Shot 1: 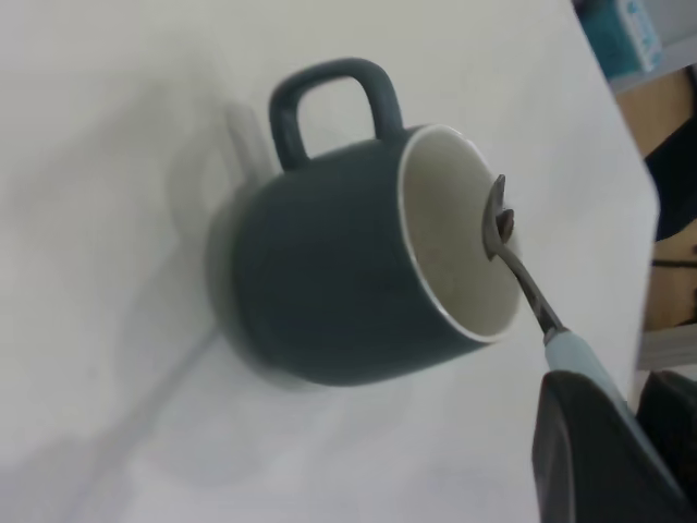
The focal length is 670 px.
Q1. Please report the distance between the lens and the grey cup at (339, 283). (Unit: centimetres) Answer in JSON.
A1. {"result_cm": 22.4}

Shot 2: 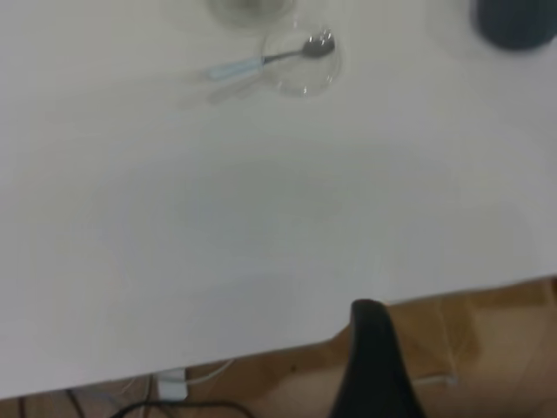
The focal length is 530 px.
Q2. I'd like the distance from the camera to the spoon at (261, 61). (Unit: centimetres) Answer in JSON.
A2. {"result_cm": 56.7}

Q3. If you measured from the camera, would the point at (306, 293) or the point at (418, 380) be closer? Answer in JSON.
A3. {"result": "point at (306, 293)"}

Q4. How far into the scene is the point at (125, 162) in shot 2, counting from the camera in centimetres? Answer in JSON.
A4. {"result_cm": 53.1}

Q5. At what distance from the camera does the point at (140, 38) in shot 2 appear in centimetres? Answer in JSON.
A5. {"result_cm": 57.5}

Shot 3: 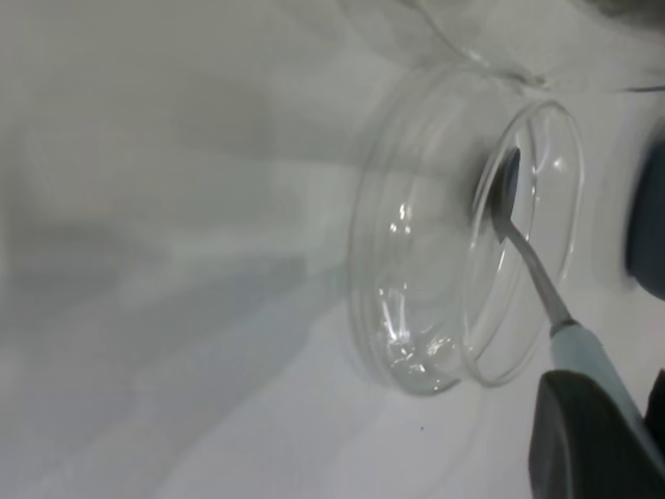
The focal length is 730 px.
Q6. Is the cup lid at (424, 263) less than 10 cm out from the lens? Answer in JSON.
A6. {"result": false}

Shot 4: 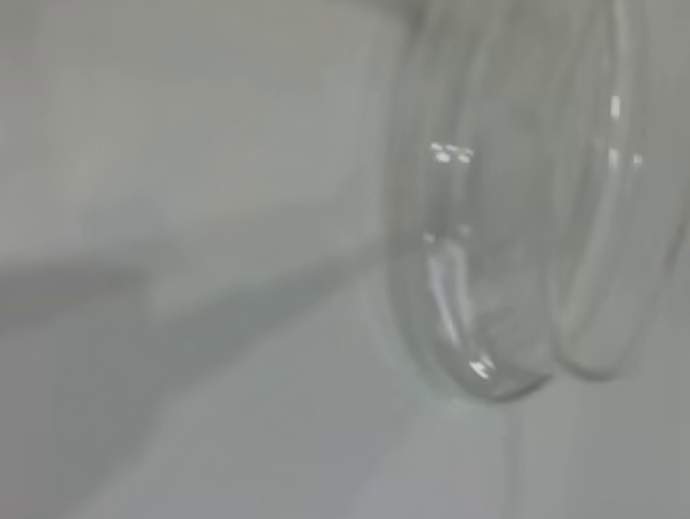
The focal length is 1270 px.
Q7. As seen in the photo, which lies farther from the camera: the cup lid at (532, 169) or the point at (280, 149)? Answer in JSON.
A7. {"result": "cup lid at (532, 169)"}

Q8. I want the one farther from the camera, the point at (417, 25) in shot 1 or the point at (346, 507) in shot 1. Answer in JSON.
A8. {"result": "point at (417, 25) in shot 1"}

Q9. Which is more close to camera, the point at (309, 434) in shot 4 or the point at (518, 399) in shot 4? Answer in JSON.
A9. {"result": "point at (309, 434) in shot 4"}

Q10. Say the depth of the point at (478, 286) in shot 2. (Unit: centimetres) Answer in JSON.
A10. {"result_cm": 49.8}

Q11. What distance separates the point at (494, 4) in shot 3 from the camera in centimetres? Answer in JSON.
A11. {"result_cm": 20.2}

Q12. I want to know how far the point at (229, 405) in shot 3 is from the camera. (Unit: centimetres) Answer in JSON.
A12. {"result_cm": 14.8}

